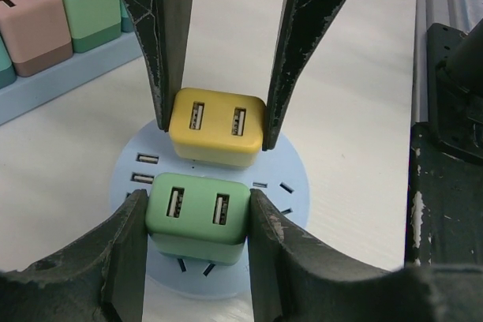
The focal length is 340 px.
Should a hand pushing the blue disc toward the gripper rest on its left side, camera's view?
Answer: no
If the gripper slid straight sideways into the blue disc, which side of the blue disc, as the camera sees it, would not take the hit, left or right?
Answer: right
